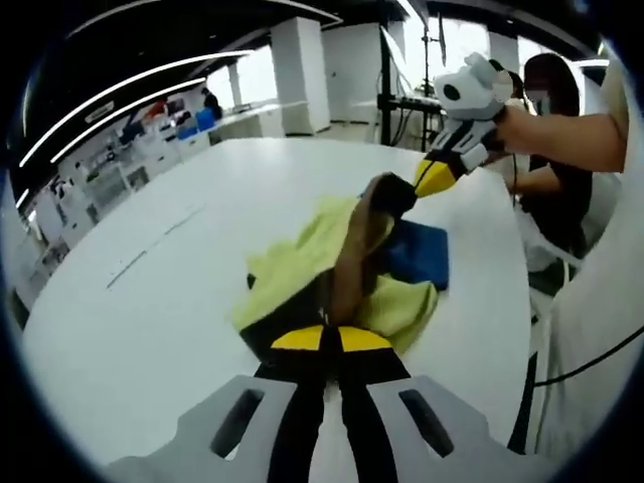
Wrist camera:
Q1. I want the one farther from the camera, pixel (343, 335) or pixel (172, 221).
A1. It would be pixel (172, 221).

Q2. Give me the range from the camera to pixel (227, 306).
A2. The depth is 20.5 cm.

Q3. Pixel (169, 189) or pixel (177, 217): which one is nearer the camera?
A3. Pixel (177, 217), I think.

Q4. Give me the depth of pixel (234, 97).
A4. I'd say 441.6 cm.

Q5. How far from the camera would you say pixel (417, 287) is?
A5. Roughly 17.2 cm from the viewpoint.

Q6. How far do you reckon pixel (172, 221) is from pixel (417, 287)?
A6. My estimate is 45.2 cm.

